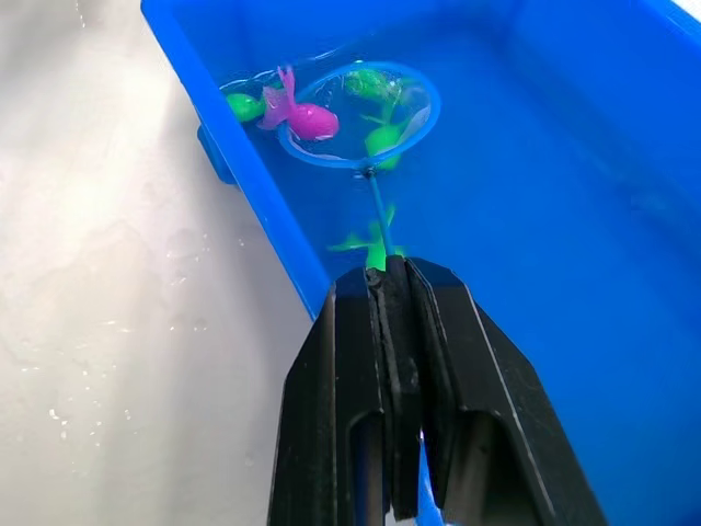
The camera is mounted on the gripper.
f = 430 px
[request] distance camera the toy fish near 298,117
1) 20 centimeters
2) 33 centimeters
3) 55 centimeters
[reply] 1)
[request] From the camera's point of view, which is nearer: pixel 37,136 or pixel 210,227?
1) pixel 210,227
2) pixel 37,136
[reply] 1)
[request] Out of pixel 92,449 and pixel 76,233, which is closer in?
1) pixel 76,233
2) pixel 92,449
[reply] 2)
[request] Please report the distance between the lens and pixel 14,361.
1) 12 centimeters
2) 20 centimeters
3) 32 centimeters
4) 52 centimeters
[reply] 2)
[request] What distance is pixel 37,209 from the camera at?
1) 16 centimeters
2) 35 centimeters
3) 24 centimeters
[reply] 3)
